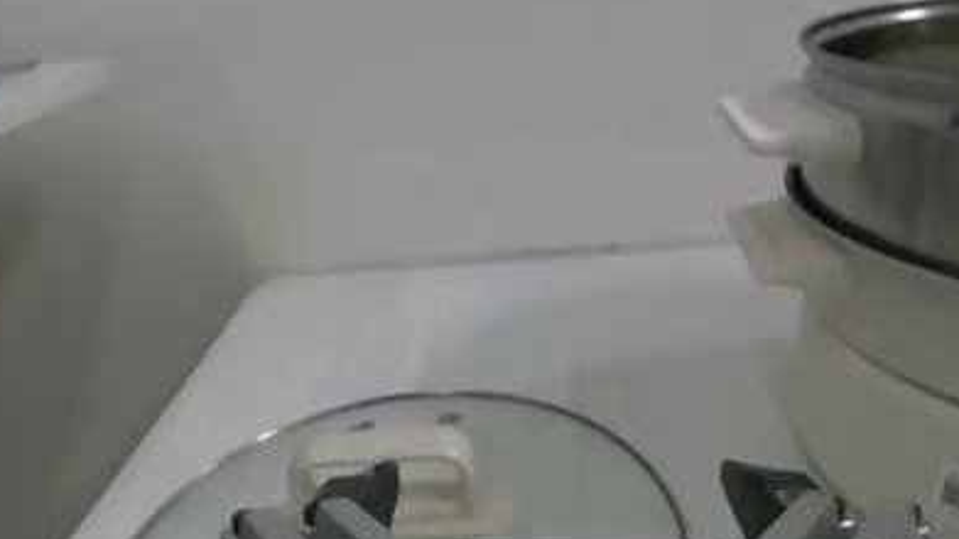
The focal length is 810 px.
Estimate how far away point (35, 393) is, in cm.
79.7
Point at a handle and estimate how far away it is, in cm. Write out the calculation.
Location: (788, 123)
Edge pixels: (729, 122), (859, 122)
Size in the image = 859 - 729 = 130 px
Physical size ~ 5.5 cm
Depth = focal length * physical size / size in the image = 810 * 5.5 / 130 = 34.3 cm
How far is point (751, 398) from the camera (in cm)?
50.1
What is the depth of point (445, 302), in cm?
65.8
